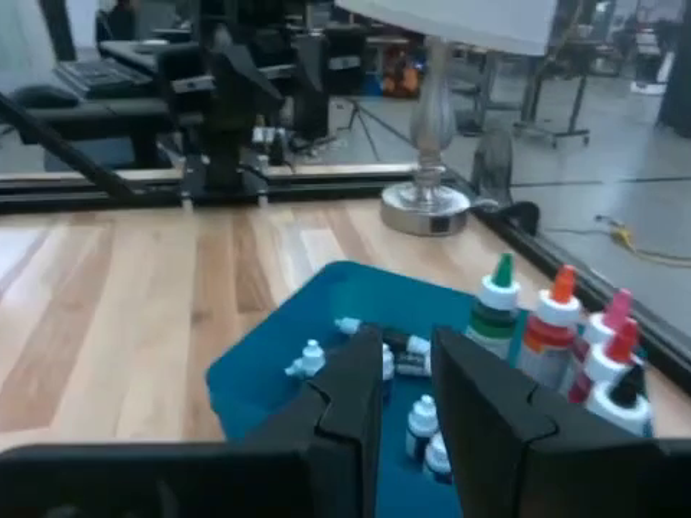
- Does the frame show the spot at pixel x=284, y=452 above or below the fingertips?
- Below.
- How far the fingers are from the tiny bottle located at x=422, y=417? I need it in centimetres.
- 20.9 centimeters.
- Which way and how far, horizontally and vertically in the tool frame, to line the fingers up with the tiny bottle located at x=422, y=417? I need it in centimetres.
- Right by 2.9 centimeters, down by 14.3 centimeters.
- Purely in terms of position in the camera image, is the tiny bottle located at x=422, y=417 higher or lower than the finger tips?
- Lower.
